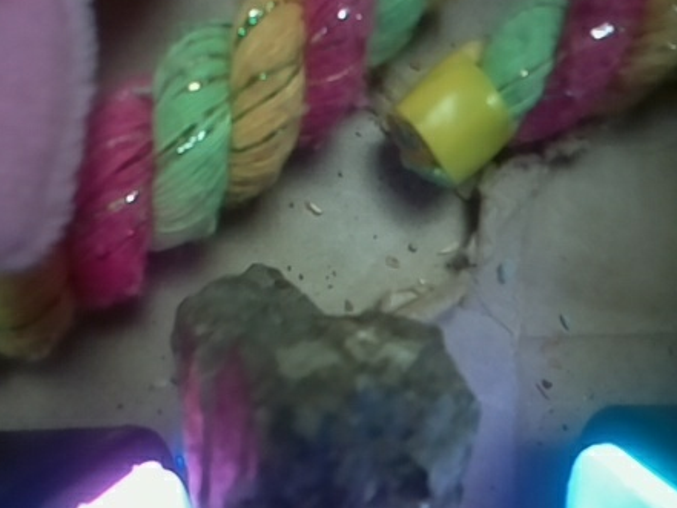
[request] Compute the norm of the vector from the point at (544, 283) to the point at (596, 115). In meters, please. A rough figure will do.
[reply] 0.02 meters
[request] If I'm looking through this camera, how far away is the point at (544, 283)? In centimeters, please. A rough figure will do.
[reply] 7 centimeters
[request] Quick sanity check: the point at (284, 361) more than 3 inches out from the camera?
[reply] no
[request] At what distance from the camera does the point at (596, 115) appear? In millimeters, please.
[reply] 61 millimeters
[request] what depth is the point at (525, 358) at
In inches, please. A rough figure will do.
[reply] 3 inches
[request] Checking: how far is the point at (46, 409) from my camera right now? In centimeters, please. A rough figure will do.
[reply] 6 centimeters
